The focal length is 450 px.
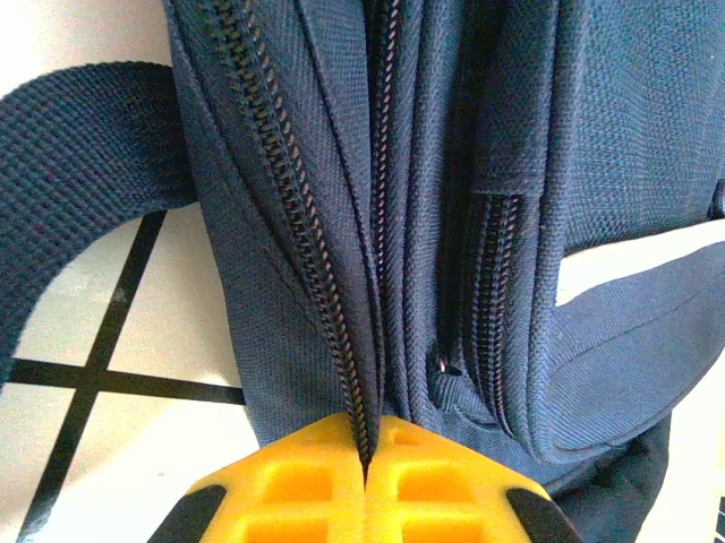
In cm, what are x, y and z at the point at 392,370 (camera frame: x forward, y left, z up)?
(9.6, -0.7, -2.1)

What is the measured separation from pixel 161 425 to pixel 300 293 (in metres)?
0.045

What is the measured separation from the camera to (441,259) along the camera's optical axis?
9.6 centimetres

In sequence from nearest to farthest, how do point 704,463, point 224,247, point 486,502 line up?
point 486,502 → point 224,247 → point 704,463

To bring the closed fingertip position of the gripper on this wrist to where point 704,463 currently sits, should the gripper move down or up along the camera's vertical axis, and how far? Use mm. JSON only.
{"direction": "down", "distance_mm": 216}

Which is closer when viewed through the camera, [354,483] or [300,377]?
[354,483]

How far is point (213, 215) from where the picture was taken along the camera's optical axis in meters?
0.080

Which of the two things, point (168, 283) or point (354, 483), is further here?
point (168, 283)

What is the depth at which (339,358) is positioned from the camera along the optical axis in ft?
0.245

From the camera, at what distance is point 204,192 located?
77 mm

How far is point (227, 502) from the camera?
0.198ft

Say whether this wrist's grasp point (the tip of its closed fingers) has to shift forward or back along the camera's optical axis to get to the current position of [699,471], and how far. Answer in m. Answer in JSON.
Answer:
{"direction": "forward", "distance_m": 0.493}

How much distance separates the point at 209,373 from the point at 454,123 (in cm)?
7.4

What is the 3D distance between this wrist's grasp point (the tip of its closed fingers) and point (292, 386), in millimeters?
19

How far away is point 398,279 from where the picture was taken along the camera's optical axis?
8.9 centimetres

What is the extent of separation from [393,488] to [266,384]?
42 mm

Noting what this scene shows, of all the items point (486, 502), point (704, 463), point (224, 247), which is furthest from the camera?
point (704, 463)

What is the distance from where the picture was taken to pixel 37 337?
0.074 meters

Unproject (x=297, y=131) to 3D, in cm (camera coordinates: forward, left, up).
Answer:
(6.2, 0.9, 2.0)

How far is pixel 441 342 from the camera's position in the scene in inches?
4.11

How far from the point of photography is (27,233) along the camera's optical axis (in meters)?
0.065

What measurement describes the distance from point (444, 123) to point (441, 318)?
42 mm

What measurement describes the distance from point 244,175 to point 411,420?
0.065 meters

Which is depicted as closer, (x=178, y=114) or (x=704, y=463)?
(x=178, y=114)

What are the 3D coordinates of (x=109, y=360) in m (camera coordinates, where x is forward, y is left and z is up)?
(0.083, 0.047, -0.016)

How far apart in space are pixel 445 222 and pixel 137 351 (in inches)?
2.63

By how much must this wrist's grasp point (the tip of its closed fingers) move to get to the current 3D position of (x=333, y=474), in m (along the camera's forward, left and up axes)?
(-0.025, 0.006, 0.003)
